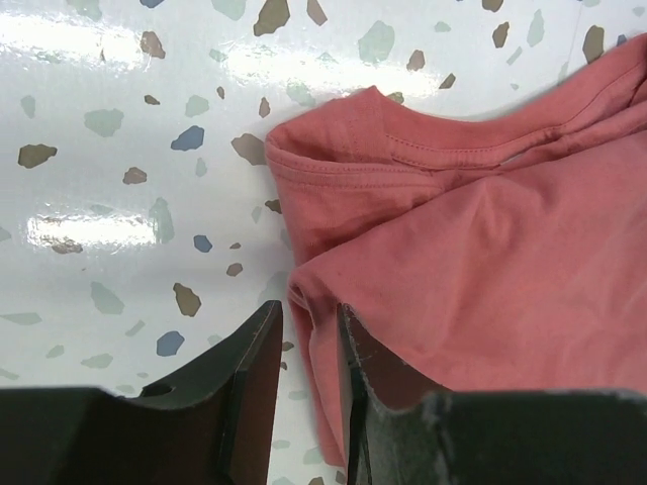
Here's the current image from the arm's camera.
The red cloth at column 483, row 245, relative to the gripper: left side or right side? Right
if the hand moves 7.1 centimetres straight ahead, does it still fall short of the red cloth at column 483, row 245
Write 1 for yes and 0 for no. 0
